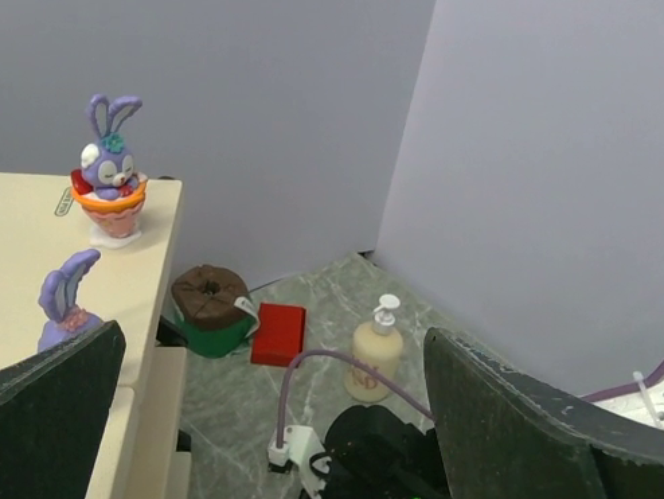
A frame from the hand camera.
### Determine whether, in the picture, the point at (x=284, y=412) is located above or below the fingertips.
Below

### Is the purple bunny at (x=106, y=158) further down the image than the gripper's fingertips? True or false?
False

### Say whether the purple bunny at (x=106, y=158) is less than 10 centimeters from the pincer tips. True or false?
False

